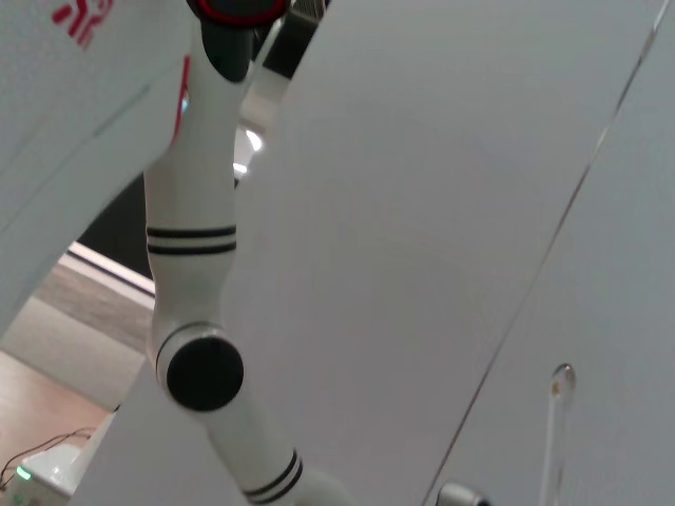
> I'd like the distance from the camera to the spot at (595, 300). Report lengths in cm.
75.2 cm
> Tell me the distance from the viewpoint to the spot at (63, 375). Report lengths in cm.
331.9 cm
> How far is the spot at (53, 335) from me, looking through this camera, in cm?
337.4 cm
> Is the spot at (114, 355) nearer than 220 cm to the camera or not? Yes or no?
no
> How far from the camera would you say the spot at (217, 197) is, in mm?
476 mm
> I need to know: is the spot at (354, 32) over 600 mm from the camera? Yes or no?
yes
